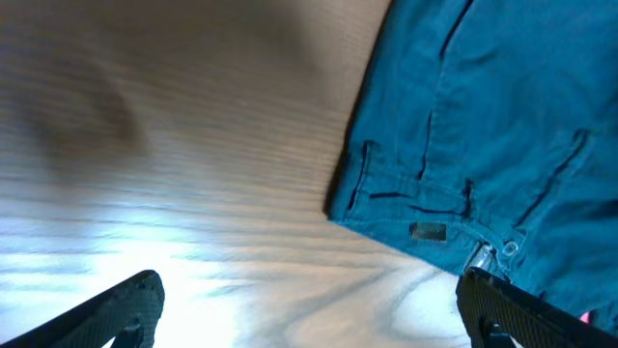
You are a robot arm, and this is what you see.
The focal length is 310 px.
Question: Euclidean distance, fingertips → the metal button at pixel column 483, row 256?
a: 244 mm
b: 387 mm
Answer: a

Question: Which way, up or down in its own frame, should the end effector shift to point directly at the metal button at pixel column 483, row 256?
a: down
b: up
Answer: a

